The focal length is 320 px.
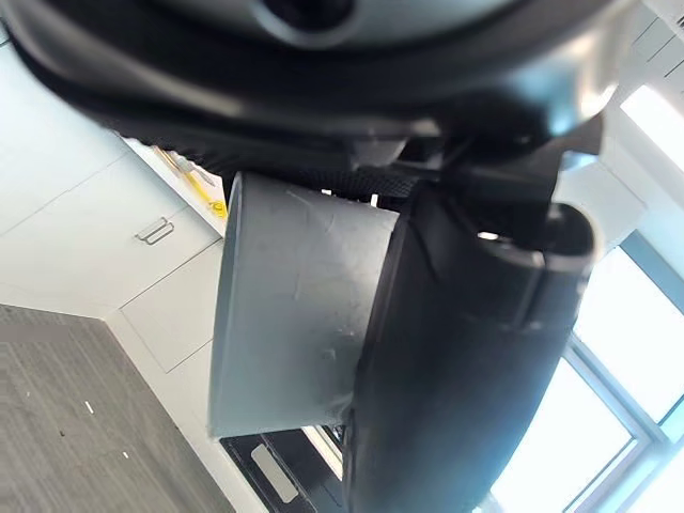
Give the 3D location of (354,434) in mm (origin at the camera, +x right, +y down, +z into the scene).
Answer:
(-1, 39, 77)

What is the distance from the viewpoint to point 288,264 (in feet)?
0.26

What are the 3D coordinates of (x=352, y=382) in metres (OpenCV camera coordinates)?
(-0.001, 0.030, 0.088)

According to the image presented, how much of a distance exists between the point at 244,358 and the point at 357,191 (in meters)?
0.05

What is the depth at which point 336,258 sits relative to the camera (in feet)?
0.28

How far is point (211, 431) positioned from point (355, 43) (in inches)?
3.66

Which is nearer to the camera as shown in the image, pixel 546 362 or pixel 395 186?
pixel 546 362

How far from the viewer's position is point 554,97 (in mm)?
44

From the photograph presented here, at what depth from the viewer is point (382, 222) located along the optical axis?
0.09 m

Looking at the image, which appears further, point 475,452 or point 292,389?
point 292,389

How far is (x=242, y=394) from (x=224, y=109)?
2.55 inches

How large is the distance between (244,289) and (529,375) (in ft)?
0.20

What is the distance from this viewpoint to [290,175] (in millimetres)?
80

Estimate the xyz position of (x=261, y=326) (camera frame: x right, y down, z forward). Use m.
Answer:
(-0.023, 0.013, 0.078)

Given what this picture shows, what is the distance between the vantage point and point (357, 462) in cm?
7.7

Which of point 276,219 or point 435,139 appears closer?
point 435,139

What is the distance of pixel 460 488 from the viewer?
0.07 m

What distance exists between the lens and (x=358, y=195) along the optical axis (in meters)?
0.09

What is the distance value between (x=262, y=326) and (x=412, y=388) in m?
0.04

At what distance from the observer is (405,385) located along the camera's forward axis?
6.2 centimetres
